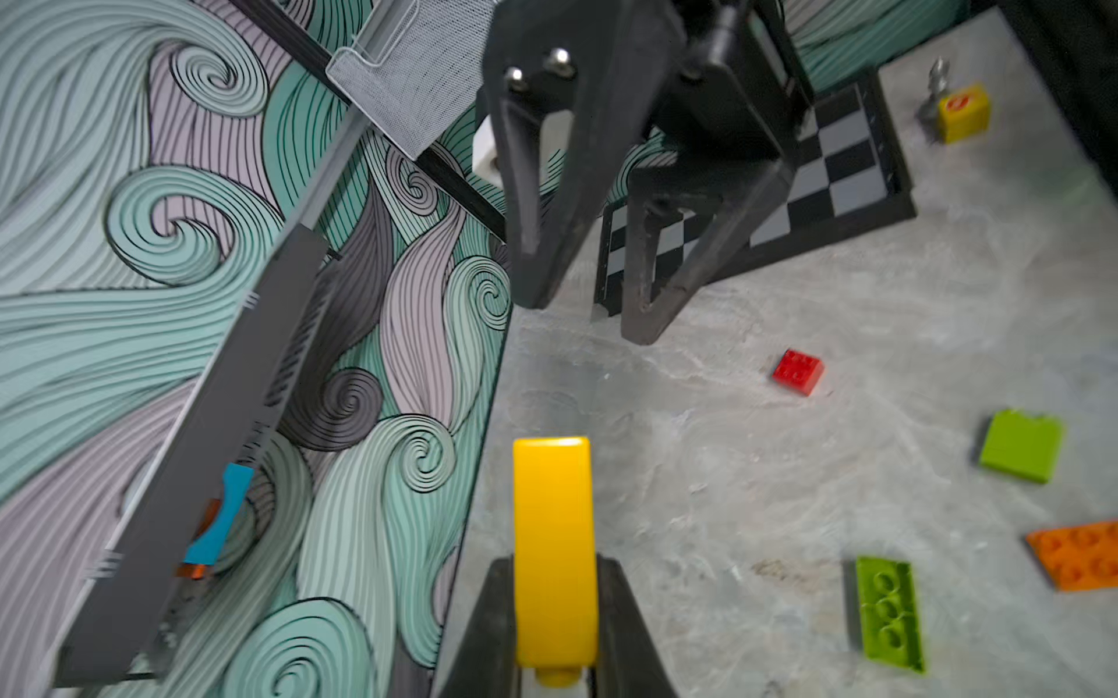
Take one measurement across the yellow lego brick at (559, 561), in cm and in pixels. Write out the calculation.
True size ≈ 1.7 cm
Opposite edges: (513, 563), (595, 561)
Apparent size = sqrt((595 - 513)^2 + (563 - 561)^2) = 82 px
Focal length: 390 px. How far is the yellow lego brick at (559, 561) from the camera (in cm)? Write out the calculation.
Depth = focal length * true size / apparent size = 390 * 1.7 / 82 = 8.1 cm
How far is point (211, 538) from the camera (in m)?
0.337
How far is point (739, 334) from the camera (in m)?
0.456
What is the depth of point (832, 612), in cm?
31.2
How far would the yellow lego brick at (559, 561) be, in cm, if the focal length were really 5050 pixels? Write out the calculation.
Depth = focal length * true size / apparent size = 5050 * 1.7 / 82 = 104.7 cm
